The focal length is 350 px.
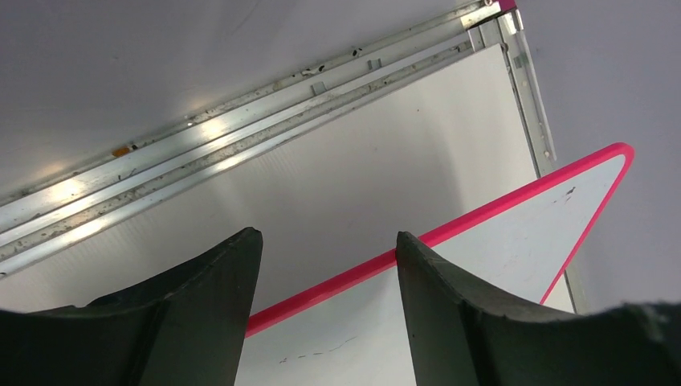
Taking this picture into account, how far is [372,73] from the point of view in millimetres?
351

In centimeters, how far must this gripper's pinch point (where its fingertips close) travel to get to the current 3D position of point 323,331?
4.6

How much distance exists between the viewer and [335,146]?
335 mm

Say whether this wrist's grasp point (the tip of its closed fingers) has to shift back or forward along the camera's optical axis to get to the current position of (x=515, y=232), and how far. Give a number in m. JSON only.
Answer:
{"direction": "forward", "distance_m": 0.043}

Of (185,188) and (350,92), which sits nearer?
(185,188)

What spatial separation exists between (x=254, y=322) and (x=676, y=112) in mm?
411

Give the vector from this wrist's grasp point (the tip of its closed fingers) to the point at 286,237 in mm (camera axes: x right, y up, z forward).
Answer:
(-44, -21, 176)

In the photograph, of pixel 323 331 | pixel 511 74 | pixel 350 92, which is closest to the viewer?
pixel 323 331

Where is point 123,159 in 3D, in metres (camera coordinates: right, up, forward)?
(-0.176, 0.031, 0.282)

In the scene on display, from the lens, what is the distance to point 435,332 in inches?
3.48

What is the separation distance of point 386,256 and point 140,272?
0.227 metres

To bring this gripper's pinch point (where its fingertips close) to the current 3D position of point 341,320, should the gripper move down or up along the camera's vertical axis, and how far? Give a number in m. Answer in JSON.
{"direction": "down", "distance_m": 0.040}

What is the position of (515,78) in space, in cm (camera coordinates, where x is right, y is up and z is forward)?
(21.7, 14.6, 42.5)

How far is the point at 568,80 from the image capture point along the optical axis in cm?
39.2

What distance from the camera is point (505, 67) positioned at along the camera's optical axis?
40.4cm

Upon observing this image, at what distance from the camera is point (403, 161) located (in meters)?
0.364

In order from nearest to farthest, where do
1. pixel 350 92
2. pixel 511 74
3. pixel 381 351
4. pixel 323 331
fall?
pixel 323 331 < pixel 381 351 < pixel 350 92 < pixel 511 74

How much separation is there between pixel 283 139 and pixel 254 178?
0.044m

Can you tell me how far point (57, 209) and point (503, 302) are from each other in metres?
0.320

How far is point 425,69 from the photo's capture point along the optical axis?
1.205 feet

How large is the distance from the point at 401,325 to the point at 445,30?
324 millimetres

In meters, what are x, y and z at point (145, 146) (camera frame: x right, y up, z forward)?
(-0.160, 0.042, 0.287)

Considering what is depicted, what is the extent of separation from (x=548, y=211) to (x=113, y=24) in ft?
1.079

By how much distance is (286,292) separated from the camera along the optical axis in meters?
0.330

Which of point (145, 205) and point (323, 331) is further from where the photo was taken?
point (145, 205)

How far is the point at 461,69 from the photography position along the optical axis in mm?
378

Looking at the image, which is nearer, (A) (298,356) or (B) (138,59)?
(A) (298,356)
